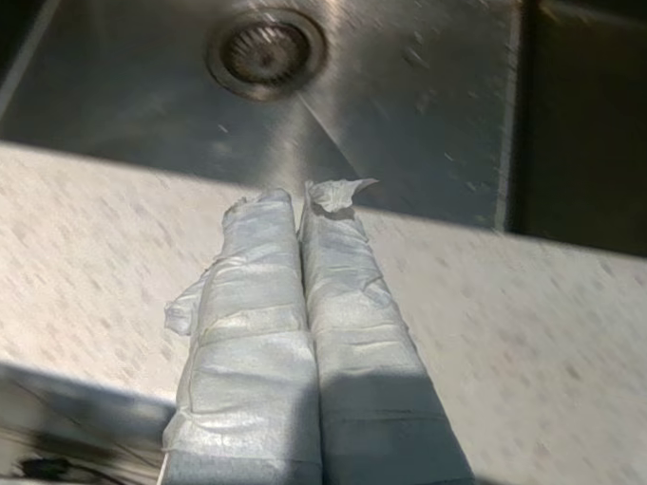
**Question:** Estimate depth: pixel (x=63, y=1). I need it in centimeters. Tell me briefly.
**Answer:** It's about 62.7 centimetres away.

**Question:** Determine whether the sink located at (x=155, y=98) is positioned farther from the camera than pixel (x=572, y=465).
**Answer:** yes

**Question:** I'm trying to tell which is farther from the camera, pixel (x=630, y=331) or pixel (x=296, y=88). Tell me briefly.
**Answer:** It's pixel (x=296, y=88).

**Question:** How far away does pixel (x=522, y=102) sit from the point where this was shot (centimeters)? Tell me briefly.
**Answer:** 57.0 centimetres.

**Question:** Depth to pixel (x=148, y=387), please. I need it in centimeters. Tell me briefly.
**Answer:** That's 23.2 centimetres.

**Question:** How much distance lies between the sink located at (x=155, y=98) and pixel (x=522, y=102), point to point (centimeters)? Tell me briefly.
**Answer:** Around 33.5 centimetres.

